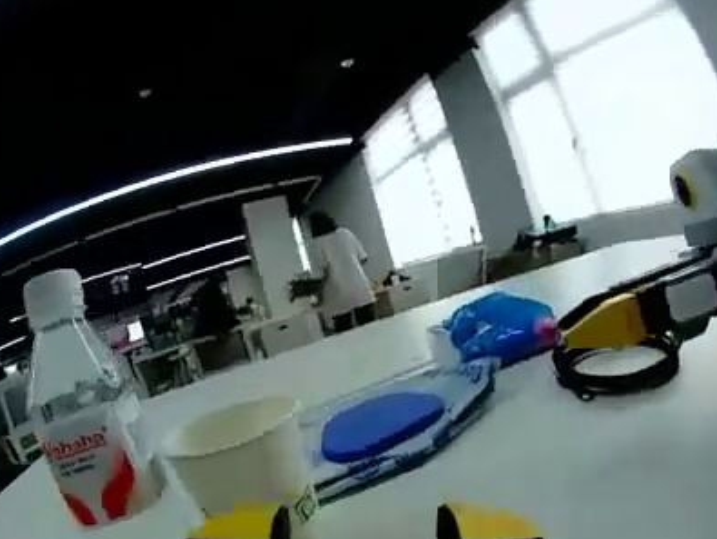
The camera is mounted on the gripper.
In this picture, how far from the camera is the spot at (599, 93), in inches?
Roughly 75.9 inches from the viewpoint.
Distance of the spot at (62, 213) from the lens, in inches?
The spot at (62, 213) sits about 120.4 inches away.
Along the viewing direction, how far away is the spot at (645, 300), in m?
I'd say 0.165 meters.
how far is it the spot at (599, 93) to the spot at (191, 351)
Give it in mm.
Around 3625 millimeters.
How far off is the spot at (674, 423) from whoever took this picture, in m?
Estimated at 0.164 meters.
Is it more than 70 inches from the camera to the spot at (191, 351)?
Yep.
